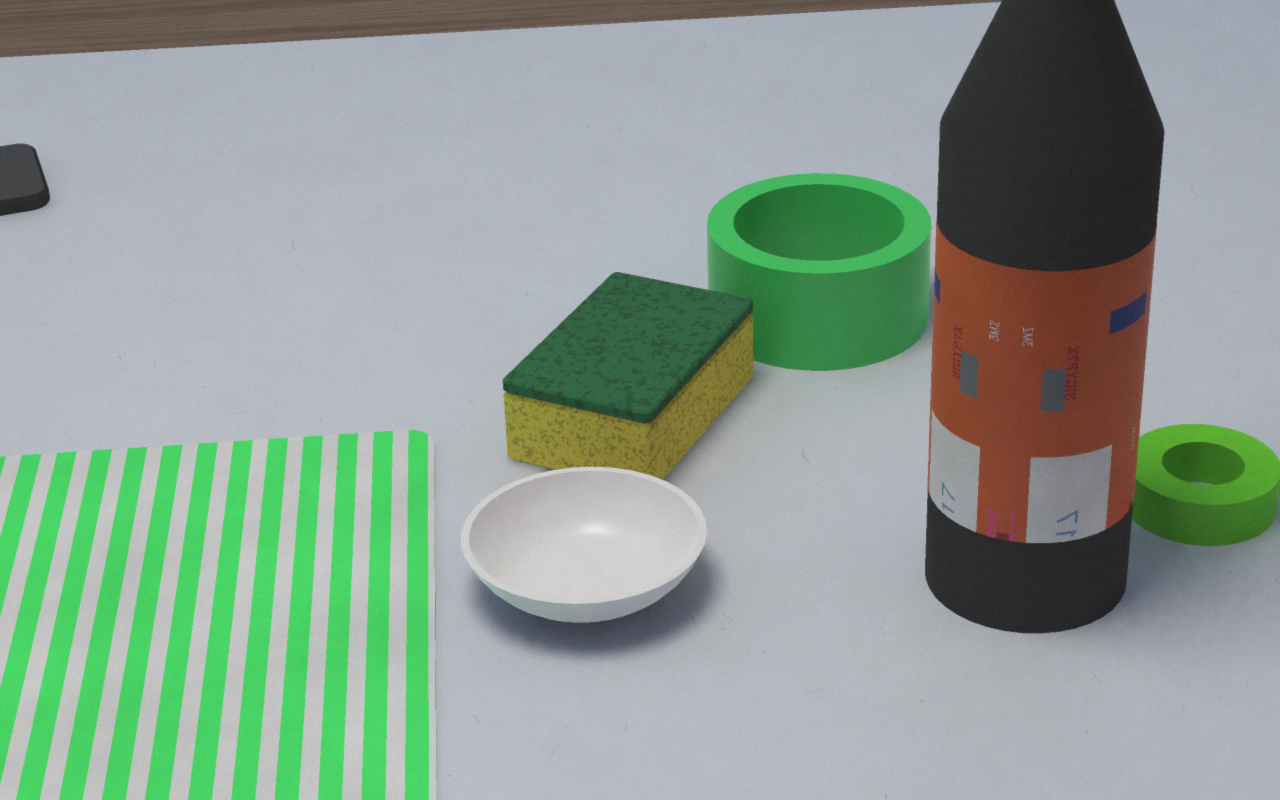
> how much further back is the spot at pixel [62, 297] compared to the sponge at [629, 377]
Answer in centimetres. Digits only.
15.8
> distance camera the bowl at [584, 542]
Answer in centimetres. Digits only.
96.2
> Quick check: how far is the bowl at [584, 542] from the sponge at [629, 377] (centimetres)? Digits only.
7.8
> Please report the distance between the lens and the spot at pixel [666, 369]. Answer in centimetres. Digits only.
100.7
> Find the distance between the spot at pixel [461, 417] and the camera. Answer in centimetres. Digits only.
105.5
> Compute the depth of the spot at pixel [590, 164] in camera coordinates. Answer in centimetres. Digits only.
126.9
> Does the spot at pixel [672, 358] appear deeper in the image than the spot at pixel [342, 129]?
nope
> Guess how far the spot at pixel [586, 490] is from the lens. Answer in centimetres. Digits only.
96.9
